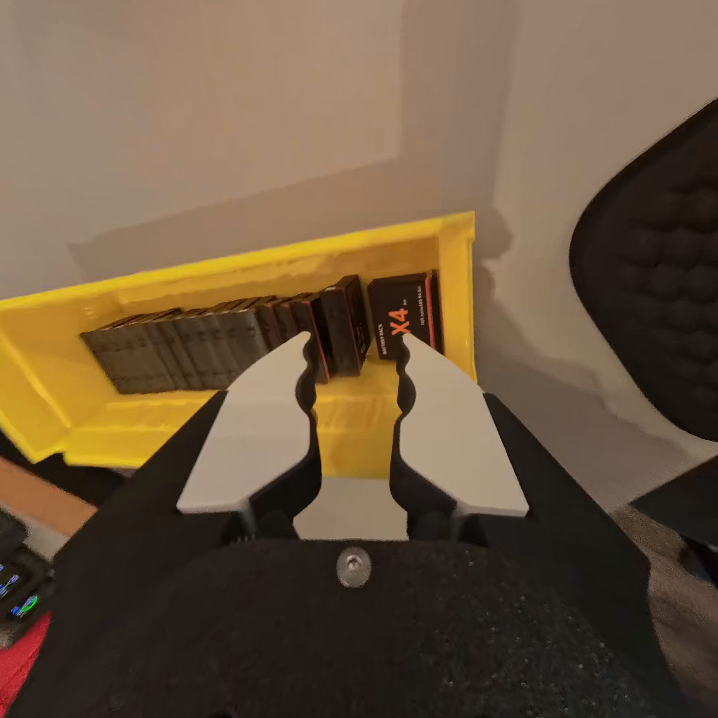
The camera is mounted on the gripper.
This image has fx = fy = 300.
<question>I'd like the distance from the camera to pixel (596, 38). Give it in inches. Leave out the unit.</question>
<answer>5.1</answer>
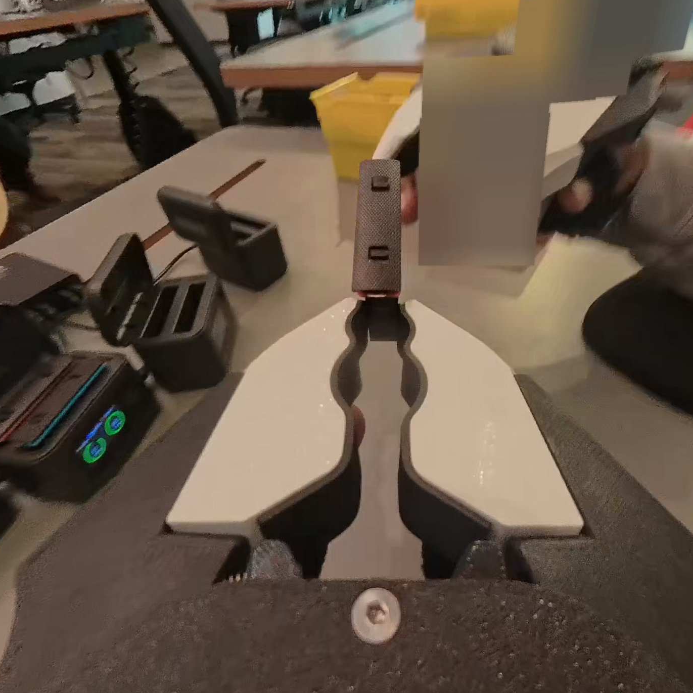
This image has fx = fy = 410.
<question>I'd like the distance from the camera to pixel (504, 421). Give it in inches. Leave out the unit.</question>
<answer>3.2</answer>
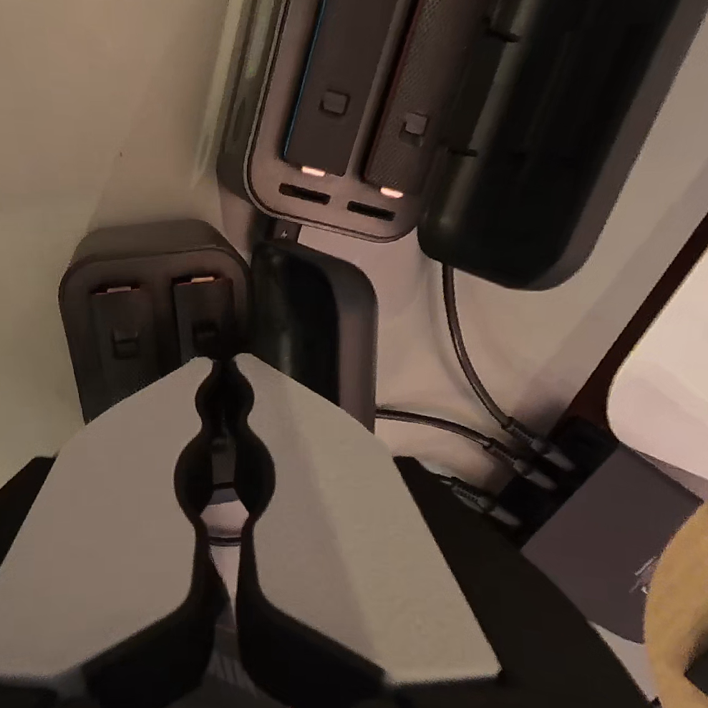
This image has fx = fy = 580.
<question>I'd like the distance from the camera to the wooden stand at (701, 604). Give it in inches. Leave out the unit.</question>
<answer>6.4</answer>
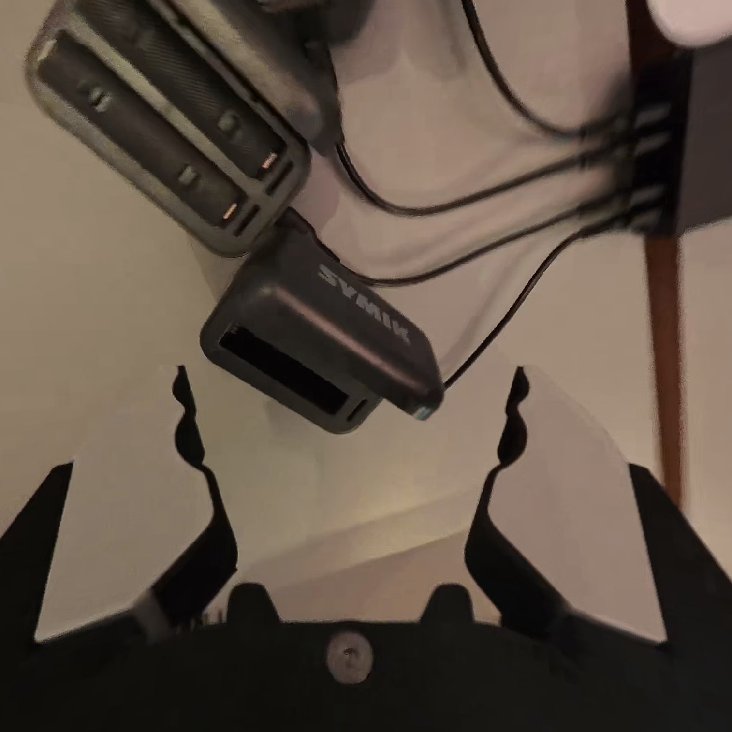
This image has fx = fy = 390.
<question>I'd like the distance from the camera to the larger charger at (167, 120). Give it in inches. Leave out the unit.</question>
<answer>4.6</answer>
